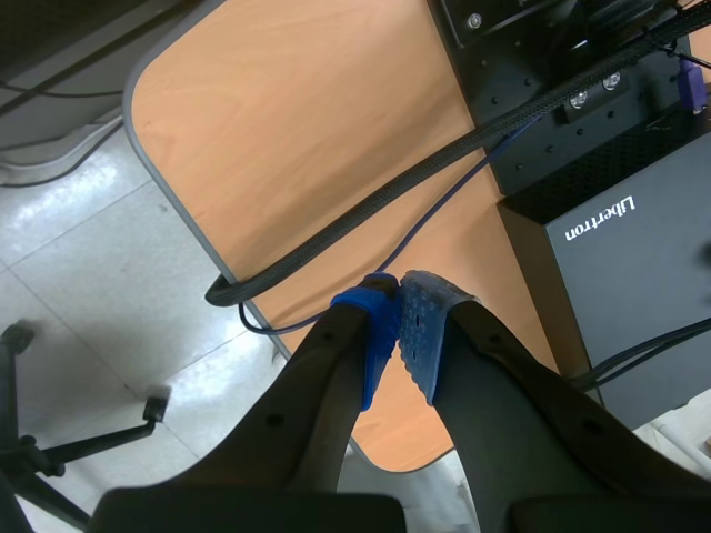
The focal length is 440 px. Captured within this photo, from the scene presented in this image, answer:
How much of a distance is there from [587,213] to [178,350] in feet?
3.453

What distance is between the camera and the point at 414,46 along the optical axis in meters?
0.329

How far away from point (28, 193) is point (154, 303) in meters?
0.350

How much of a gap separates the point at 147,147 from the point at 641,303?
1.347 ft

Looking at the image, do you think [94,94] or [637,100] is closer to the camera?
[637,100]

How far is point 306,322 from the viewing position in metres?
0.390

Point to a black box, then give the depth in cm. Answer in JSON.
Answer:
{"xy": [622, 267], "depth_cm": 34.3}

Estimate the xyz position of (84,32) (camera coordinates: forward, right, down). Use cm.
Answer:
(44.0, -27.9, -24.7)

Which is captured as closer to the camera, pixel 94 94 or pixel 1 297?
pixel 94 94

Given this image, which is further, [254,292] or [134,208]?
[134,208]

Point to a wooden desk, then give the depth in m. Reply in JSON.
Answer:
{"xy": [311, 133], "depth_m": 0.337}

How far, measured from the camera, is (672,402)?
1.357ft

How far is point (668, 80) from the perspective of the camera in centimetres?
36.8

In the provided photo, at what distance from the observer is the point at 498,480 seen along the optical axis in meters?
0.081

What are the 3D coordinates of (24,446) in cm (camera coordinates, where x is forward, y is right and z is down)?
(95.3, -73.6, 38.0)

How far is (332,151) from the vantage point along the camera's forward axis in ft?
1.131

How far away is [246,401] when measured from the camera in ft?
4.003

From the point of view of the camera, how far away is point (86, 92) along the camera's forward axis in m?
0.578

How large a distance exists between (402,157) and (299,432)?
31.8 cm
